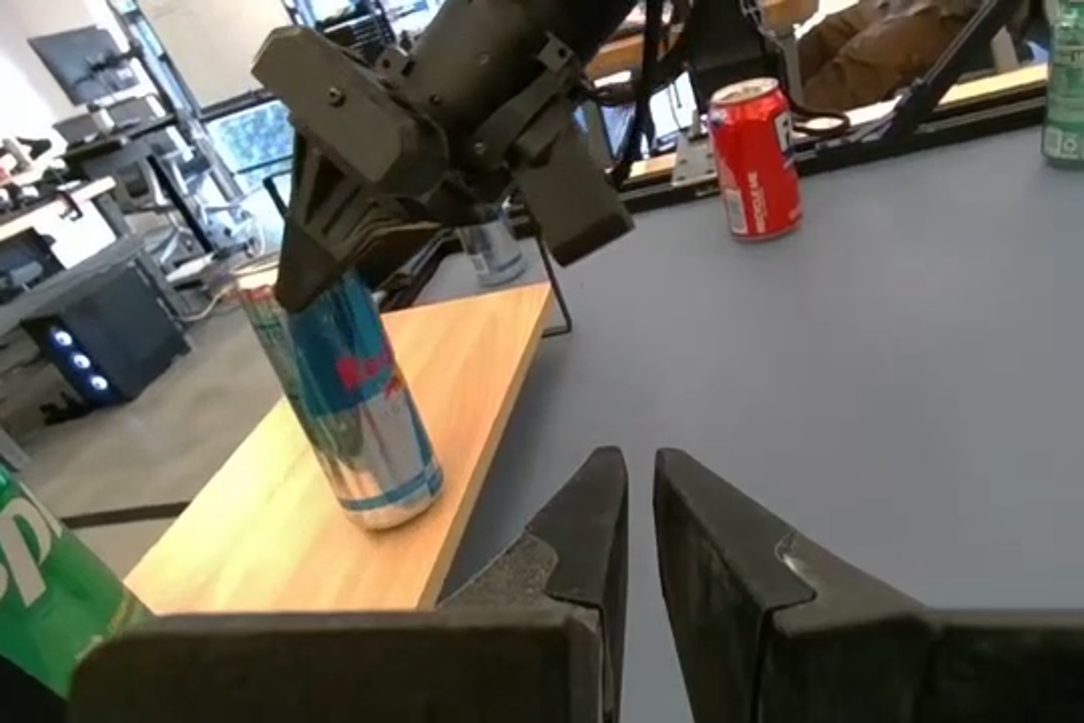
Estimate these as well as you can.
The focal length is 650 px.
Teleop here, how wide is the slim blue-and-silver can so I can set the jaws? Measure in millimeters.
Approximately 51 millimeters.
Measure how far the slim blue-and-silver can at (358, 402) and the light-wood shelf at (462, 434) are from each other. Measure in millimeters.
About 92 millimeters.
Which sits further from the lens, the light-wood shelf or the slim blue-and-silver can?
The farther one is the light-wood shelf.
